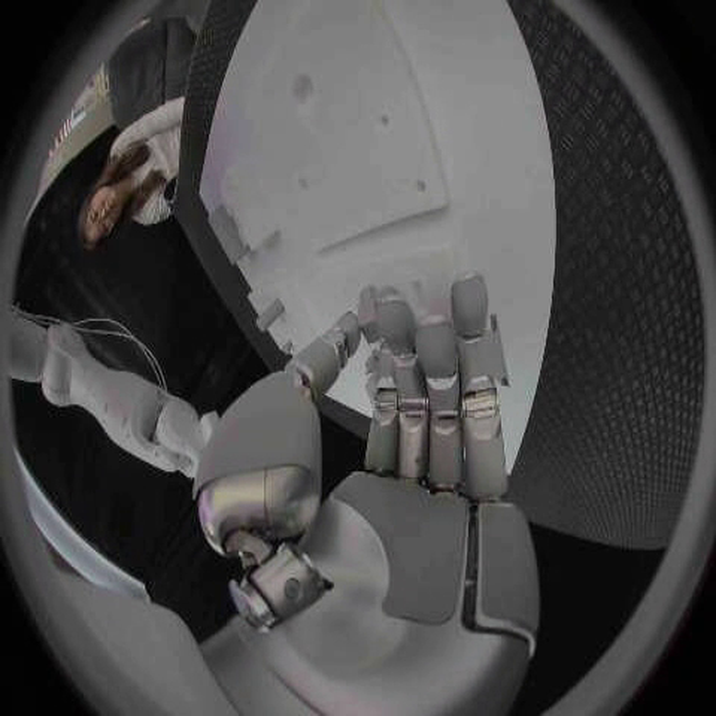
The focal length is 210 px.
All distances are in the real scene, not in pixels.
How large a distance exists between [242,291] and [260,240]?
0.813 ft

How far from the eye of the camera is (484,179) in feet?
0.22

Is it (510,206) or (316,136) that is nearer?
(510,206)

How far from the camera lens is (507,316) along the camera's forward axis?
9.9cm

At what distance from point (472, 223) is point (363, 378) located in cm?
19.6

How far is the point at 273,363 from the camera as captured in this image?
0.58m

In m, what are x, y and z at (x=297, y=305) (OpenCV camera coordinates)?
(-0.074, -0.050, 0.227)

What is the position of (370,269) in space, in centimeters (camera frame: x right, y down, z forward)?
(0.7, -4.9, 13.4)

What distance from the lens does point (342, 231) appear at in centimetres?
12.6

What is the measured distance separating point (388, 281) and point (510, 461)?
7.70 inches

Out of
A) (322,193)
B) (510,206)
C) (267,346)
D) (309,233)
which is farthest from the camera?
(267,346)

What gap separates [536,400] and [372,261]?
0.484ft

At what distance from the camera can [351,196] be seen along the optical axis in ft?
0.34

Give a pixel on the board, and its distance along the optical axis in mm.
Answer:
(373, 166), 87 mm

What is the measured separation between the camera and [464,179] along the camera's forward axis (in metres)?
0.07

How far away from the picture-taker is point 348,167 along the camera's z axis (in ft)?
0.31

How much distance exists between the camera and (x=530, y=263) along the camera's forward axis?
7.5cm

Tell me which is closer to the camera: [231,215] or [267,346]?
[231,215]
